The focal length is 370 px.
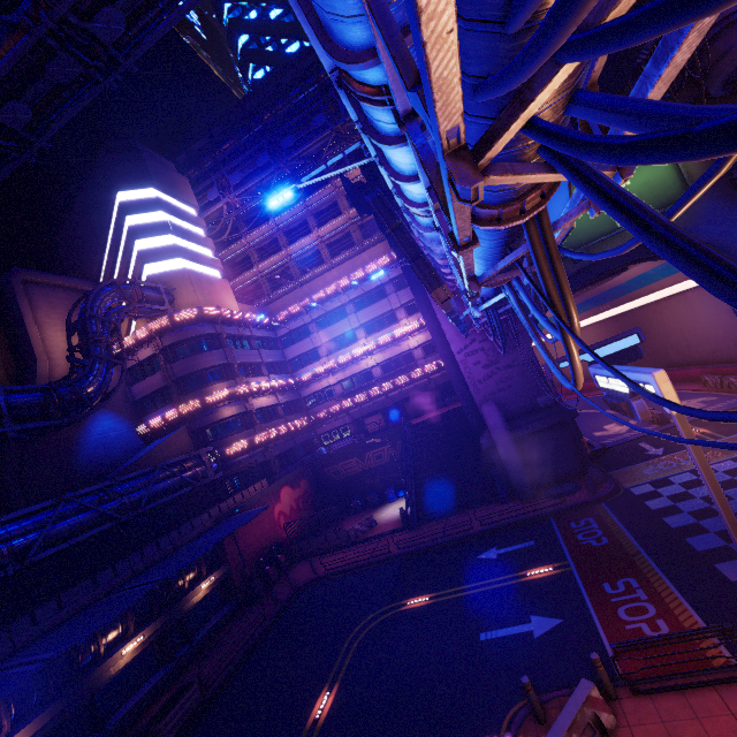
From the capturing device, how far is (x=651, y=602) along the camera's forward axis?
1175cm

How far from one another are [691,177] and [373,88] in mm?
24768

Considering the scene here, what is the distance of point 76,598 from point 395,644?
46.9 feet

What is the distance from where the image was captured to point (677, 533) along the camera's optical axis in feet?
47.1

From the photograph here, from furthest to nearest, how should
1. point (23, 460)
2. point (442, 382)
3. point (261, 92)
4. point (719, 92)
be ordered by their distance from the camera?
1. point (261, 92)
2. point (442, 382)
3. point (23, 460)
4. point (719, 92)

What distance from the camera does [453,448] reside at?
98.2ft

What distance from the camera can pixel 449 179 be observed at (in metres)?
3.29

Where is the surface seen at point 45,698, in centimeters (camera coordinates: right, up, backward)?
(-1311, -1339, -1496)

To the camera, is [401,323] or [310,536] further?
[401,323]

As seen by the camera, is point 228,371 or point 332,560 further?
point 228,371

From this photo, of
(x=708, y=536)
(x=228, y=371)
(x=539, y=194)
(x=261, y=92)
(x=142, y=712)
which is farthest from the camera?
(x=261, y=92)

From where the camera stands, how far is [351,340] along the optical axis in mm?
41688

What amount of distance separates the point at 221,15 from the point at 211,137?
5533 cm

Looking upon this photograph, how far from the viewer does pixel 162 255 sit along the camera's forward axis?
112 feet

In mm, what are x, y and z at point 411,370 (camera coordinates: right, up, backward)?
(4548, -182, -38812)

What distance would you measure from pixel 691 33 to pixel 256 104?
52043 mm

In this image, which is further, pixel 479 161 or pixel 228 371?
pixel 228 371

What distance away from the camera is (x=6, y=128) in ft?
46.9

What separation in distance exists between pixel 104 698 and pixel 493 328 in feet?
78.6

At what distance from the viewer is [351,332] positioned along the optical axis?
41.5 meters

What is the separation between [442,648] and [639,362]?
3671 cm

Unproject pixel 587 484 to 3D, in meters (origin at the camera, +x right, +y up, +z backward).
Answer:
(11.76, -6.20, -19.75)

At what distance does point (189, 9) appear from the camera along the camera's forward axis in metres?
12.5
